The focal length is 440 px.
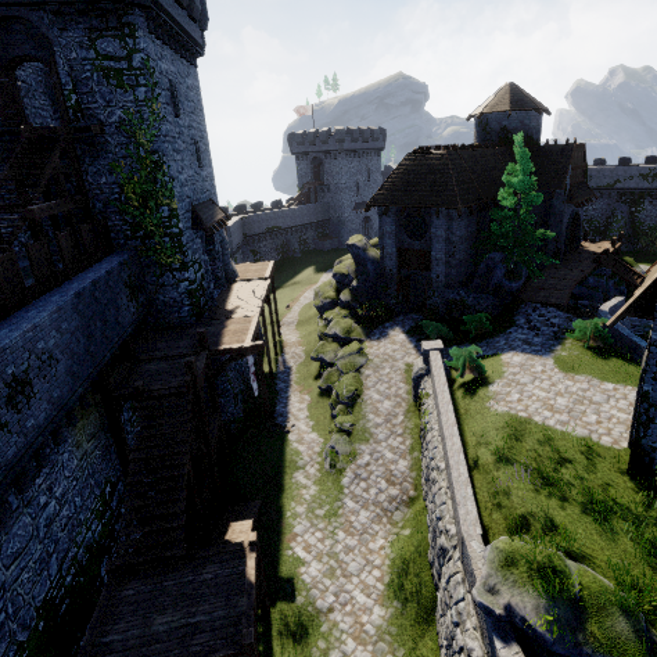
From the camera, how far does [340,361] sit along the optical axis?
26382mm

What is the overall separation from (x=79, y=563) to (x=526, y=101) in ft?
129

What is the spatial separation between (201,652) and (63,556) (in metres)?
5.53

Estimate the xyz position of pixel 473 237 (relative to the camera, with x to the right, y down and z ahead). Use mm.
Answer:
(9767, -6102, 28753)

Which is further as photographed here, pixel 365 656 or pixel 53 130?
pixel 53 130

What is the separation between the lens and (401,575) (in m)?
14.9

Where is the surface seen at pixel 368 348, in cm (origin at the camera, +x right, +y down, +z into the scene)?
(257, 121, 2767)

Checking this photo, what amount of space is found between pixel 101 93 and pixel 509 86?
30260 mm

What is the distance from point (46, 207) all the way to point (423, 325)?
772 inches

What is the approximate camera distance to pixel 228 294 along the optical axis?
92.3ft

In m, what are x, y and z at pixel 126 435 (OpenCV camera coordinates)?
(-8.28, 4.42, 19.38)

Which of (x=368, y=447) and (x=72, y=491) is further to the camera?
(x=368, y=447)

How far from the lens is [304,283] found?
52.8 m

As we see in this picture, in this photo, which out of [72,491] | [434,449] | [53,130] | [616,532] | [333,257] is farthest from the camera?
[333,257]

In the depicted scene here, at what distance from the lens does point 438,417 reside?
17394 mm

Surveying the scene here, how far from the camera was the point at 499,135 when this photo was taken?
34356 mm

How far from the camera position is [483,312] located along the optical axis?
2517 cm

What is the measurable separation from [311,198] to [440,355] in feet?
180

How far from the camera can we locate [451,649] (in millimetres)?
10819

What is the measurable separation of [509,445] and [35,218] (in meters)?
17.2

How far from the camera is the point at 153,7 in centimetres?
1880

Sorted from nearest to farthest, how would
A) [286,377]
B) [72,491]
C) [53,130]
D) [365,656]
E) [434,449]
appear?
[365,656] → [72,491] → [434,449] → [53,130] → [286,377]

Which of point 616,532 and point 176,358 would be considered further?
point 176,358
